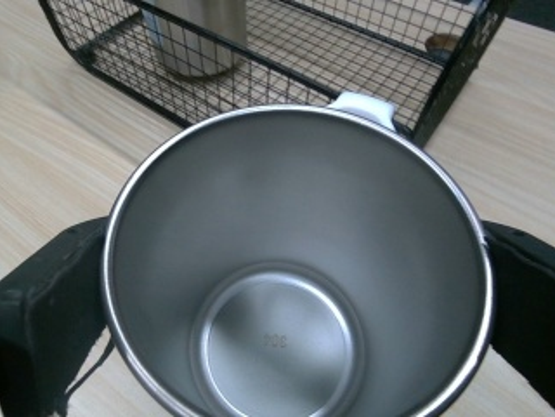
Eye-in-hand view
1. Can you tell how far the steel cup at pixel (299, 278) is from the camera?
5.1 in
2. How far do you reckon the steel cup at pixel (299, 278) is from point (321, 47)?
12.2 in
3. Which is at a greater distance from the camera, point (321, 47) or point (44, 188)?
Point (321, 47)
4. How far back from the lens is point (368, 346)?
4.3 in
